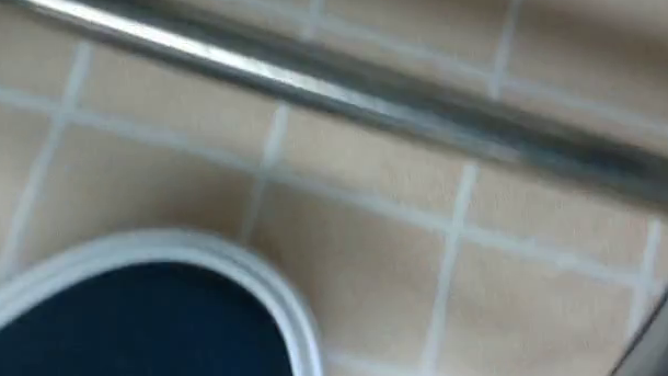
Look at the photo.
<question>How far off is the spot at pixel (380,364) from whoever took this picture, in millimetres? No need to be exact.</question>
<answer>Looks like 235 mm.</answer>
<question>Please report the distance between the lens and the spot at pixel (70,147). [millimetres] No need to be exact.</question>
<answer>Approximately 237 mm.</answer>
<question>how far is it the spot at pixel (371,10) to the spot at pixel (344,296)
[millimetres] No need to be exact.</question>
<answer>approx 79 mm</answer>
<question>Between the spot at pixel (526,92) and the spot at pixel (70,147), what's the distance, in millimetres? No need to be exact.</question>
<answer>I get 119 mm.</answer>
